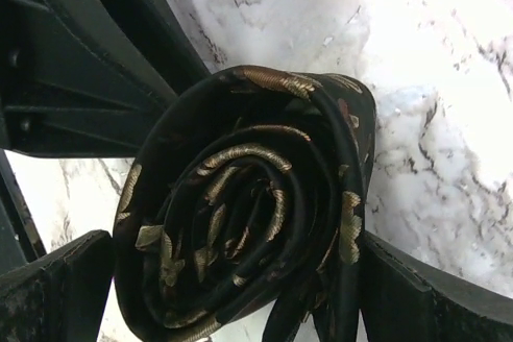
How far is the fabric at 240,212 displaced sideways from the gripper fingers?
Right by 0.4 cm.
